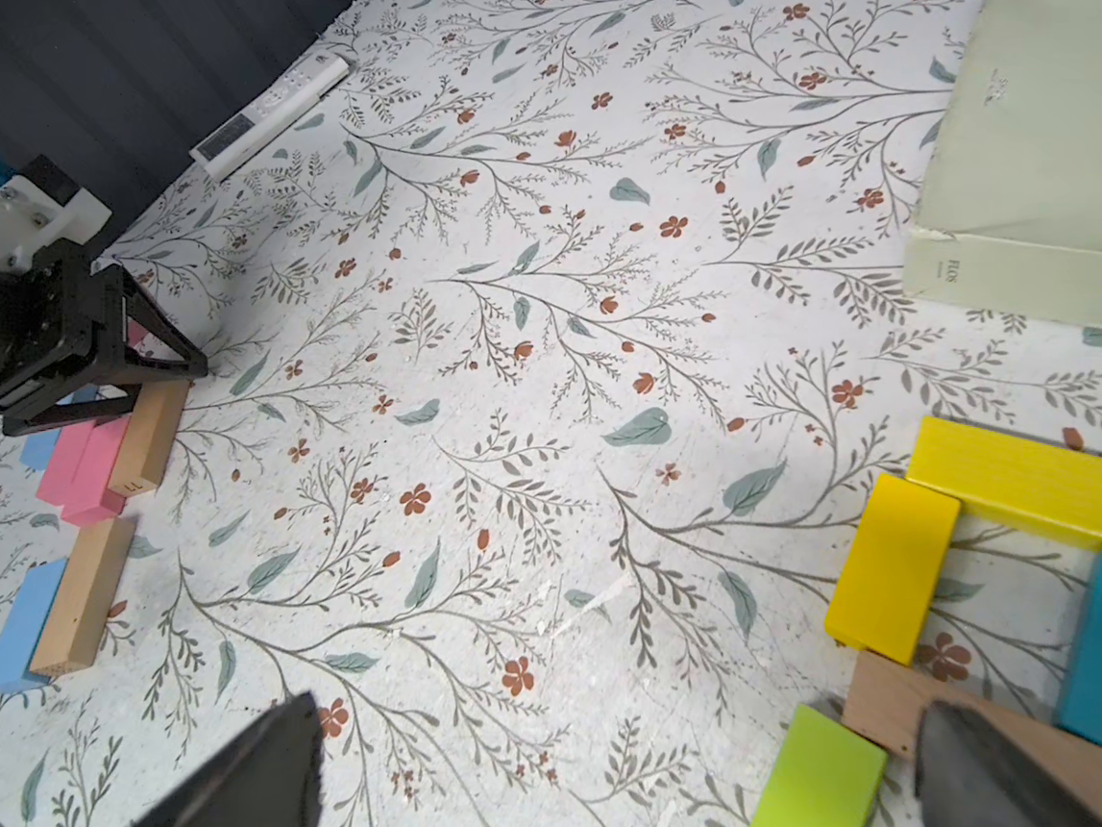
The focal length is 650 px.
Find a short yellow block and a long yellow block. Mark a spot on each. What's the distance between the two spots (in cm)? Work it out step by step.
Short yellow block: at (895, 566), depth ≈ 23.3 cm
Long yellow block: at (1061, 495), depth ≈ 23.0 cm
Difference across the image ≈ 6.3 cm
Depth difference = 23.3 - 23.0 = 0.3 cm
Total distance = sqrt(difference across the image^2 + depth difference^2) = sqrt(6.3^2 + 0.3^2) = 6.3 cm
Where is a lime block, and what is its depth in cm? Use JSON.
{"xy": [809, 826], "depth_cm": 20.2}
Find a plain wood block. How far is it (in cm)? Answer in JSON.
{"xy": [880, 701], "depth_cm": 21.4}
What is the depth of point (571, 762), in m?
0.245
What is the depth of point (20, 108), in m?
0.528
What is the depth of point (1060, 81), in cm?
29.5
